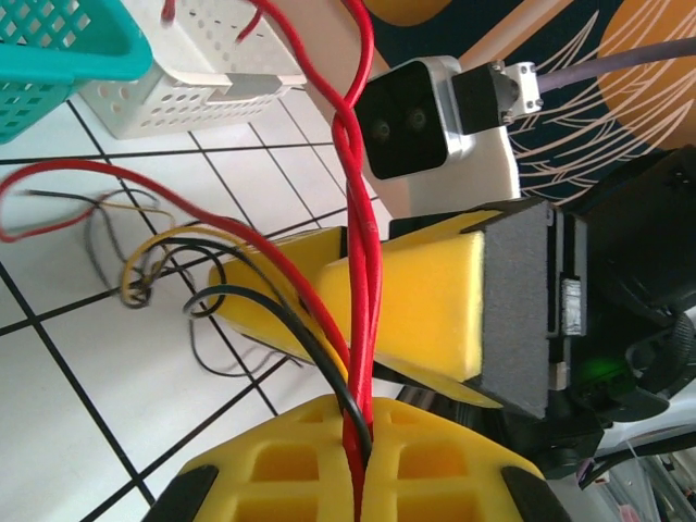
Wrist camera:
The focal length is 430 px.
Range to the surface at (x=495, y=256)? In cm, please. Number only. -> 10.1
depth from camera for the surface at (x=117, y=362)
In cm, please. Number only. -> 24.5
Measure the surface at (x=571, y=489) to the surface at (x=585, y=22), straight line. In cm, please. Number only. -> 63.1
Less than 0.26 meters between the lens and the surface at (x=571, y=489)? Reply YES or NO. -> NO
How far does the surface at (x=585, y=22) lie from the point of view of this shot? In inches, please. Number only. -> 21.3
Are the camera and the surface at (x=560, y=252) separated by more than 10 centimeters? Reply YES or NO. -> YES
